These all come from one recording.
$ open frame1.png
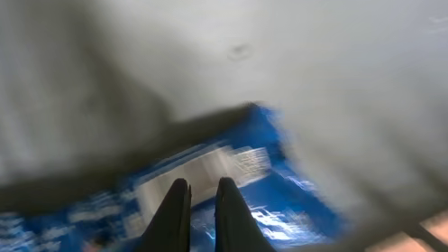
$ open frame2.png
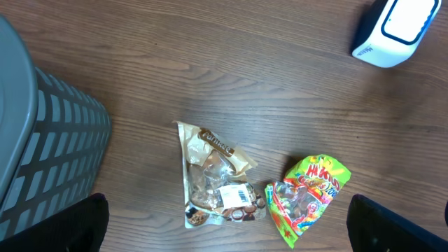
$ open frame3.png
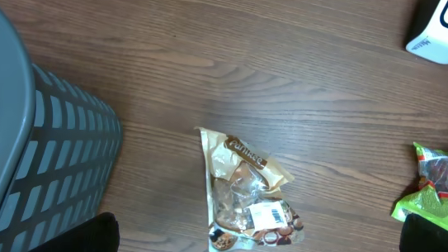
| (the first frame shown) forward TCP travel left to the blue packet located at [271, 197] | 0.02 meters |
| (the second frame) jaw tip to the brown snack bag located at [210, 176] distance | 0.30 meters |
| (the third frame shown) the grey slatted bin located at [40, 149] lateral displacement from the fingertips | left by 0.16 meters |
